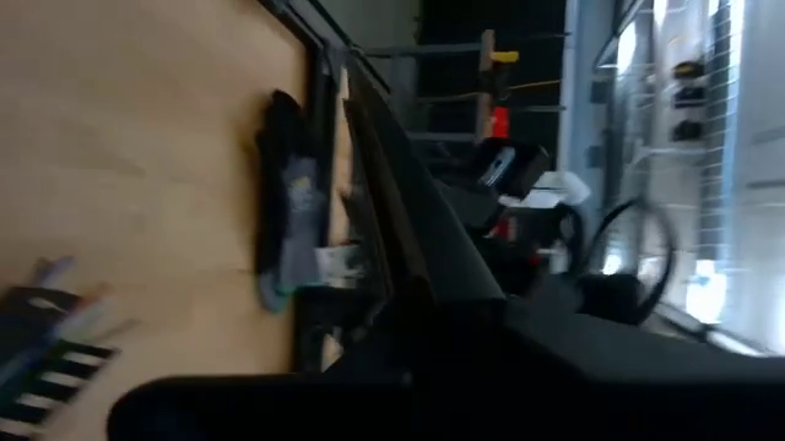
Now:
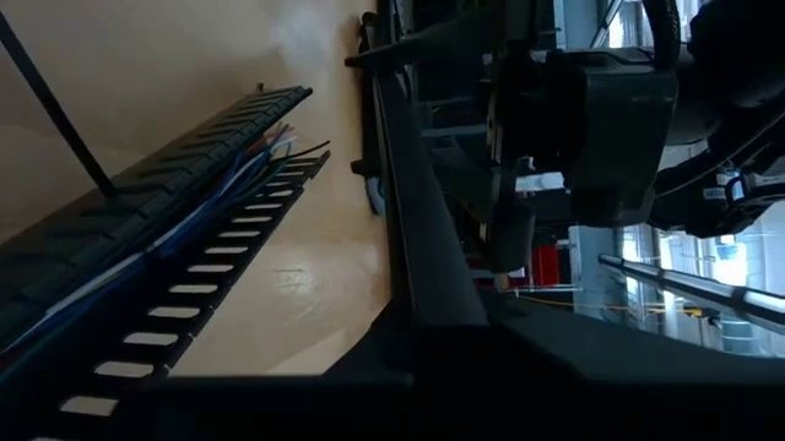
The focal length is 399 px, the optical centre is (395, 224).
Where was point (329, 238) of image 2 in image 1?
hidden
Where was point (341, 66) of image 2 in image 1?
[226, 188]
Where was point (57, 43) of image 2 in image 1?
out of view
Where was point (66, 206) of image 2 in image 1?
out of view
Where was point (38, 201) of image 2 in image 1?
out of view
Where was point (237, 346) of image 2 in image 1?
out of view
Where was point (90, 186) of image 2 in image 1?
out of view
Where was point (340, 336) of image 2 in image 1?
out of view
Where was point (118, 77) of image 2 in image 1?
out of view
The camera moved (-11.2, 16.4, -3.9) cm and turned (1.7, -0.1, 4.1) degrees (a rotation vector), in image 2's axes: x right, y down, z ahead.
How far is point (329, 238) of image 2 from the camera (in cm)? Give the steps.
In image 1: hidden, so can't triangulate
Estimated depth ≈ 38.0 cm
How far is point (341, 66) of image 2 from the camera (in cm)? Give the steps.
In image 1: (226, 188)
Lens distortion: small
Corrected for the turn = (226, 188) rotated by (-1.7, 0.1, -4.1) degrees = (225, 212)
Parallax in y = 212 - 66 = 146 px
Pixels from centre = 212 - 224 = -12 px
Depth = (focal length · move down - pixels from centre · move ahead) / parallax = (399 · 16.4 - (-12) · (-3.9)) / 146 = (6543.6 - 46.8) / 146 = 6496.8 / 146 = 44.5 cm
